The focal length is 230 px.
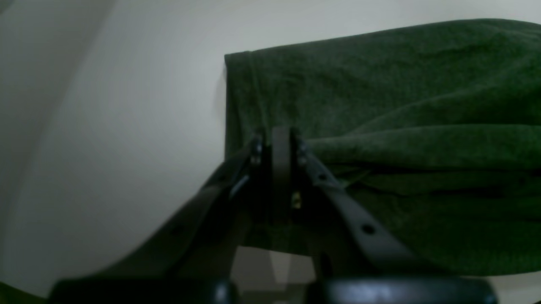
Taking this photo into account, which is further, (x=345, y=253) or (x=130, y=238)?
(x=130, y=238)

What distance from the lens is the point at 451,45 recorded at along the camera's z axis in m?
0.171

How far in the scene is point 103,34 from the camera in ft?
0.700

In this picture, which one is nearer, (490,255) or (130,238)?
(490,255)

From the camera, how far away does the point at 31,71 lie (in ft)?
0.743

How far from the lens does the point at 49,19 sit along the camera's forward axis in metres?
0.226

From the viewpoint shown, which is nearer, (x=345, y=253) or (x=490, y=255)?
(x=345, y=253)

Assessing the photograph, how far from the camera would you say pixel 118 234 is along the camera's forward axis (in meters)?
0.201

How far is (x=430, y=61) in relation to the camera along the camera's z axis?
0.576 feet

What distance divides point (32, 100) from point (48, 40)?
0.206ft

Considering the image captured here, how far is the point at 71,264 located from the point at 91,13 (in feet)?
0.777

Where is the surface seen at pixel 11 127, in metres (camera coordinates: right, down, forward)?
(-0.265, -0.027, 0.226)

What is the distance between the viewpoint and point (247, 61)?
18.6 centimetres

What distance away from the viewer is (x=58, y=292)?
41 mm

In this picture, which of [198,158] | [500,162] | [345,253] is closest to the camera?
[345,253]

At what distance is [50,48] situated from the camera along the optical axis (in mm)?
224

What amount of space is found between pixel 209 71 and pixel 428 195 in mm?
191

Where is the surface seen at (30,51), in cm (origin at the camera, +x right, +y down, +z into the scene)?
(-25.0, -10.6, 22.8)

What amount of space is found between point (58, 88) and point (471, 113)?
0.357m

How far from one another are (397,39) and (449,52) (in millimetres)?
40

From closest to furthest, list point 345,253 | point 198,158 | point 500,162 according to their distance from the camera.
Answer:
point 345,253 → point 500,162 → point 198,158

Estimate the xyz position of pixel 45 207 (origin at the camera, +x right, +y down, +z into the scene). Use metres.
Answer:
(-0.218, 0.051, 0.214)

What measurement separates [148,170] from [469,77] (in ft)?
0.880
